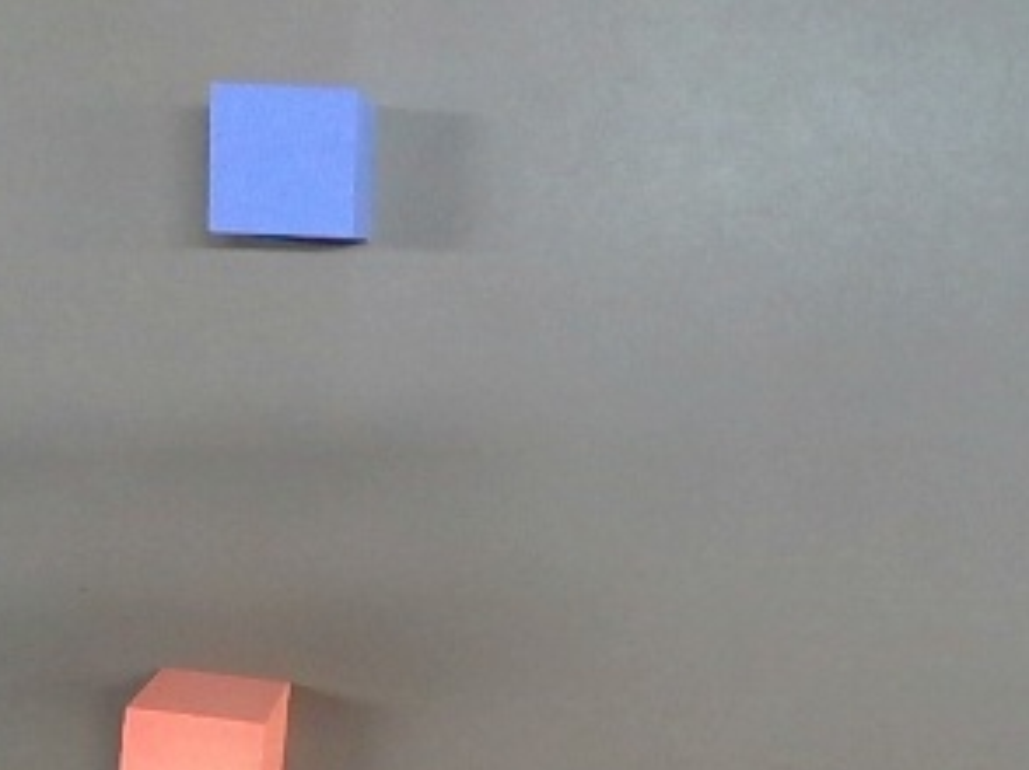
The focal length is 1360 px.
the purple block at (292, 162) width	7 centimeters
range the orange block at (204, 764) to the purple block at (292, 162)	26 centimeters
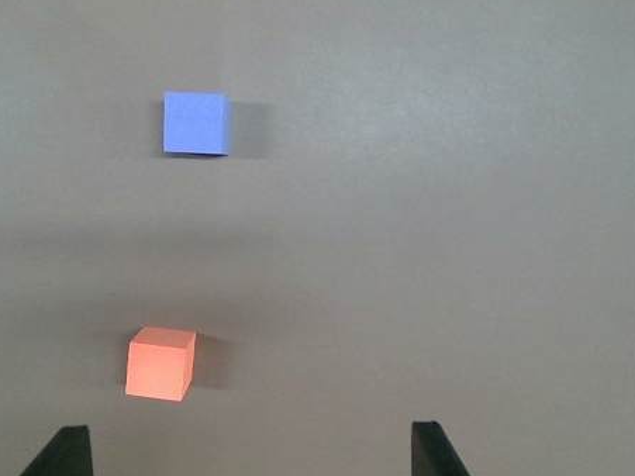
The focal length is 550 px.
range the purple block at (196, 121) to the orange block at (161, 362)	26 centimeters
